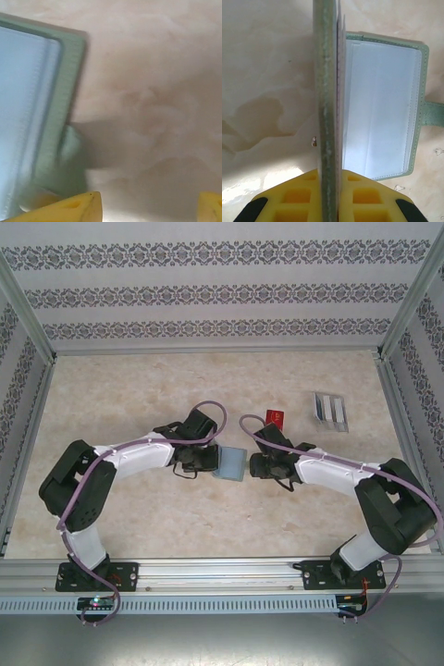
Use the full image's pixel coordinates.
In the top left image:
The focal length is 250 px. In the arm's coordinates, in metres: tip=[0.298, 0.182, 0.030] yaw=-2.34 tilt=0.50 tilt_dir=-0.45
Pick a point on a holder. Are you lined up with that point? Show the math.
Holder: pixel (0, 112)
Where the gripper would land: (157, 186)
Error right in the image ≈ -0.076 m
Error up in the image ≈ 0.034 m
Image right, in the arm's axes = (cos(yaw), sin(yaw)) = (cos(-2.34), sin(-2.34)) = (-0.696, -0.718)
Image up, in the arm's axes = (-sin(yaw), cos(yaw)) = (0.718, -0.696)
Move = error right × image right + error up × image up = -0.076 × (-0.696, -0.718) + 0.034 × (0.718, -0.696) = (0.077, 0.031) m
Goal = tip + move = (0.298, 0.182) + (0.077, 0.031) = (0.375, 0.213) m
Length of the move = √(0.077² + 0.031²) = 0.083 m
Lined up (within 0.02 m)? 0.083 ≥ 0.02, so no
